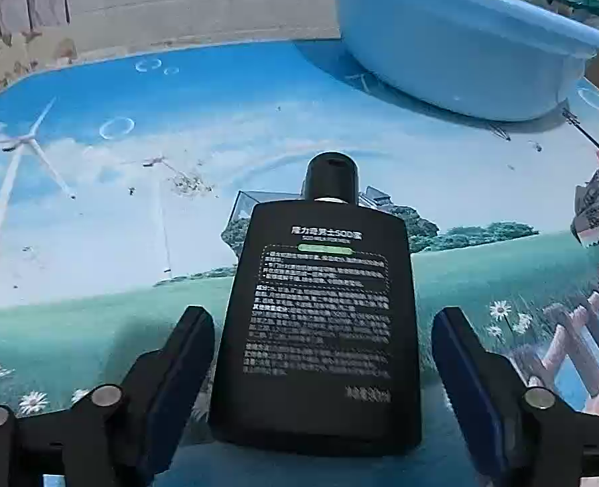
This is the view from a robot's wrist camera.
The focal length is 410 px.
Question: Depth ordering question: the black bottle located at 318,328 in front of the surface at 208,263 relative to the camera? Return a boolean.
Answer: True

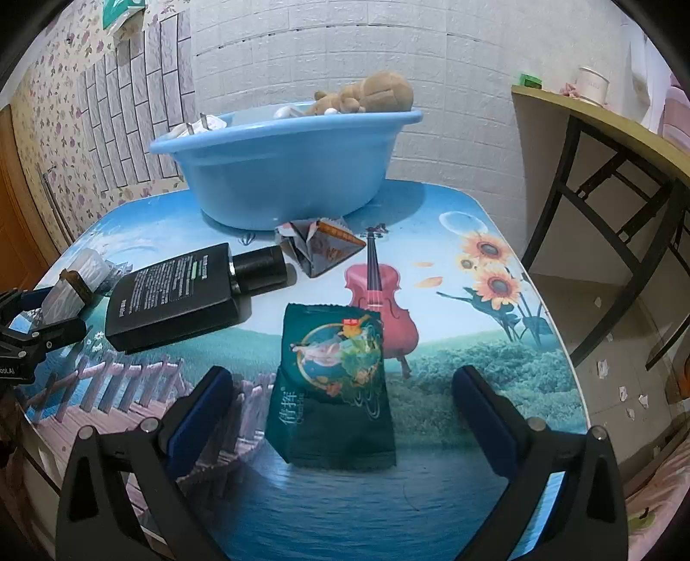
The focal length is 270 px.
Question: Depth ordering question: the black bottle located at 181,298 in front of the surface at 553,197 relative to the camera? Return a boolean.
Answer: True

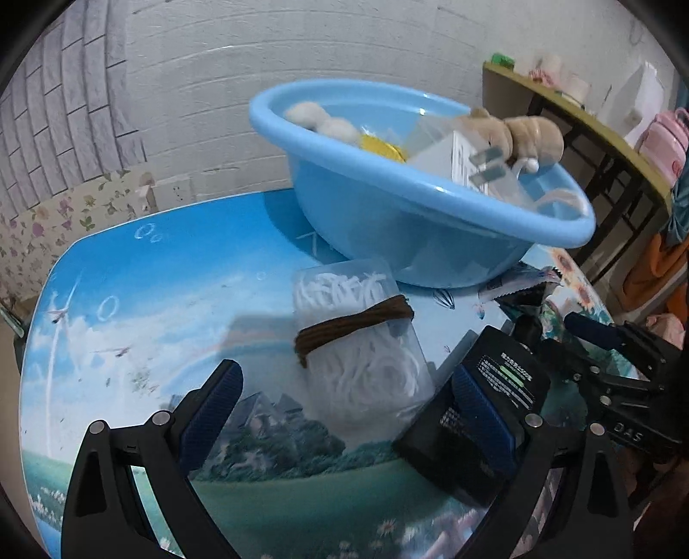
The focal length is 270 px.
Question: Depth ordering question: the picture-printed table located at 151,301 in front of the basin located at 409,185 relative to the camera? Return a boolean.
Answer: False

